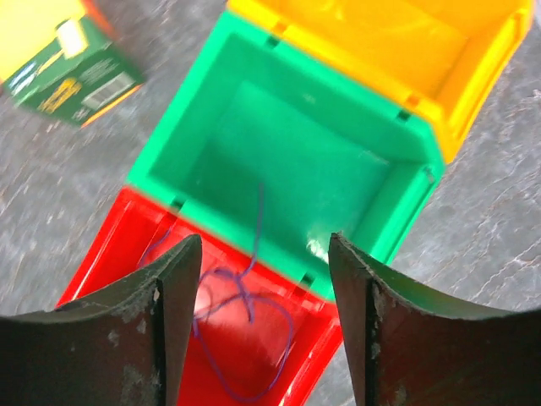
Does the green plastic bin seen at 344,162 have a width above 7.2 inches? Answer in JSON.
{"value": false}
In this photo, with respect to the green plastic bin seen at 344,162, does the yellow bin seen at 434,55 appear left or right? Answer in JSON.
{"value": "right"}
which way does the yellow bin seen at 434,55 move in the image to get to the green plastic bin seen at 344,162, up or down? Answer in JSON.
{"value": "down"}
